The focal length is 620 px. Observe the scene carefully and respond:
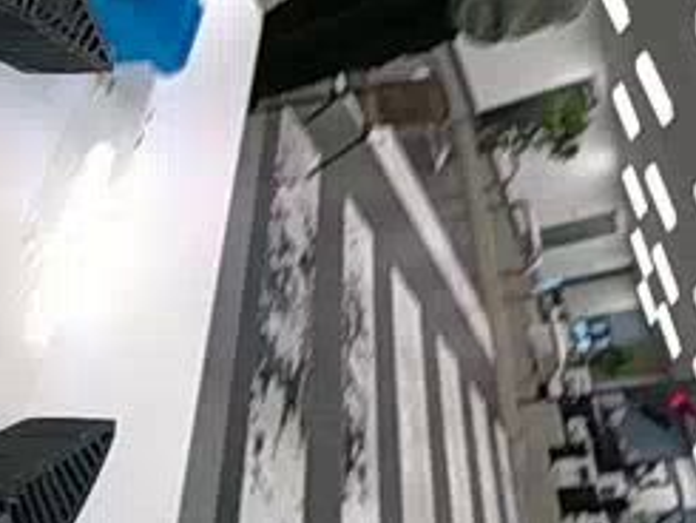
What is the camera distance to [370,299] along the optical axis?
3434mm

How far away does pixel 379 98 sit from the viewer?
2632mm

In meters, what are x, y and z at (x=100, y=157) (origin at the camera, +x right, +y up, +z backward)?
(-0.196, 0.082, -0.481)

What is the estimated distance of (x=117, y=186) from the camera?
493 mm

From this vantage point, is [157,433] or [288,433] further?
[288,433]

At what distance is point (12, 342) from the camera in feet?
1.200

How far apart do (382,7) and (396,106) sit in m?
0.837

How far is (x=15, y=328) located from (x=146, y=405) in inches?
4.96

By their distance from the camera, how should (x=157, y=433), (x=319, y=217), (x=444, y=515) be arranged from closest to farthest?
1. (x=157, y=433)
2. (x=319, y=217)
3. (x=444, y=515)

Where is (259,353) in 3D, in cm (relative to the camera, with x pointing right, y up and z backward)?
(-30.6, -31.8, -214.3)

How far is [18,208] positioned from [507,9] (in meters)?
1.739

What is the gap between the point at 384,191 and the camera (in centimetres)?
426.3

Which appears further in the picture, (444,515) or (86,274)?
(444,515)

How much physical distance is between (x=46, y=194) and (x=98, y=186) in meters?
0.055

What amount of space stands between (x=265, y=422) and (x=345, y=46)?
1245 millimetres

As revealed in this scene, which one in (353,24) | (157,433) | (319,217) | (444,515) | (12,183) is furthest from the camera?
(444,515)

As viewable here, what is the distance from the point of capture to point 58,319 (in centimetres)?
40.5

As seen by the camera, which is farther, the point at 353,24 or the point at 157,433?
the point at 353,24

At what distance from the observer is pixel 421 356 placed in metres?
4.113

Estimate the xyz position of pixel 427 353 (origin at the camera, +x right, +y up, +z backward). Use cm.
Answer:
(54.3, -63.2, -428.1)

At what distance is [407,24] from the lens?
6.016 ft

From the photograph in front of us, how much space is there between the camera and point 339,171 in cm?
343.5

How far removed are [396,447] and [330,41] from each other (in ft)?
6.977
